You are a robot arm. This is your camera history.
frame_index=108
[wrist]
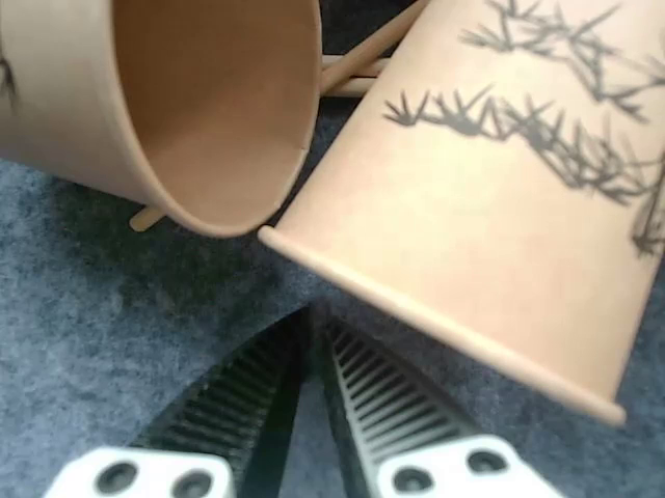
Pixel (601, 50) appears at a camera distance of 2.9 in.
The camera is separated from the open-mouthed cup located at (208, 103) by 5.0 in.
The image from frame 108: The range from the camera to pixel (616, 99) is 2.9 in.
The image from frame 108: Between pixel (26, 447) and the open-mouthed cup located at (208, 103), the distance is 4.6 in.
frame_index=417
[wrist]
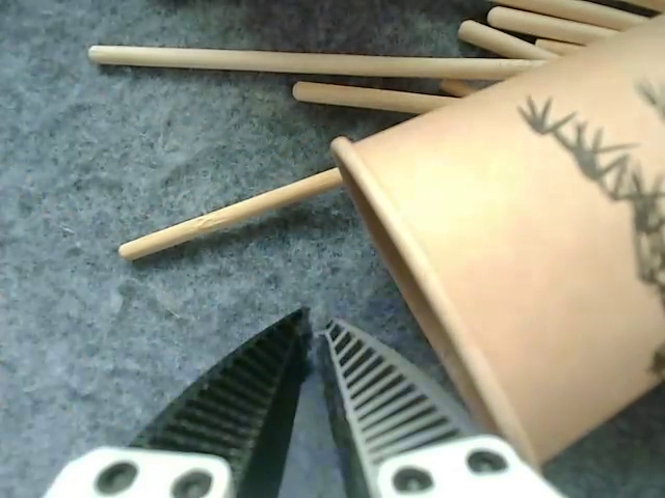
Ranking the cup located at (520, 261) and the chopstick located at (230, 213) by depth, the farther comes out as the chopstick.
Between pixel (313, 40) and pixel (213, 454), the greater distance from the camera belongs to pixel (313, 40).
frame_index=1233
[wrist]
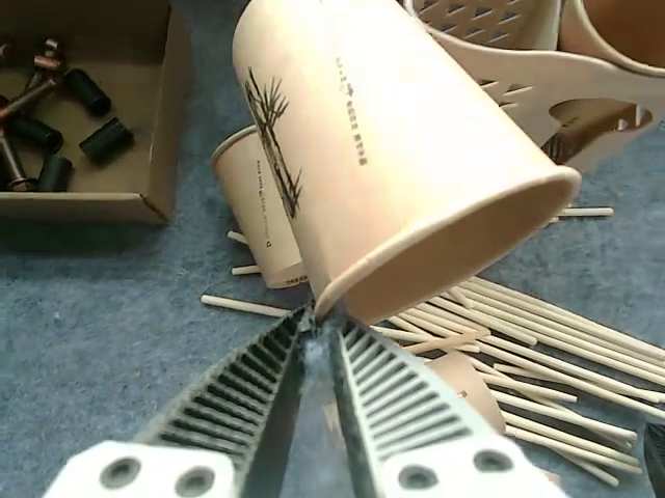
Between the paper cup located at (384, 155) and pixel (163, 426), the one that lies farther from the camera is the paper cup located at (384, 155).
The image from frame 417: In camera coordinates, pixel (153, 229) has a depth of 5.7 in.
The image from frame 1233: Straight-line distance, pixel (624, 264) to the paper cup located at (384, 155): 12.0 in.
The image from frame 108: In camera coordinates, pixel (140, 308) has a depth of 5.6 in.
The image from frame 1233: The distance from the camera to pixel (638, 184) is 13.9 in.
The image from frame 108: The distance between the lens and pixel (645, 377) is 5.0 in.
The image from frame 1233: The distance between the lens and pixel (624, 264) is 13.3 in.
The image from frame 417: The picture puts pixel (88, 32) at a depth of 6.1 in.
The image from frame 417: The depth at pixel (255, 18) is 5.9 in.
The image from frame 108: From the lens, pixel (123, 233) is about 5.7 in away.
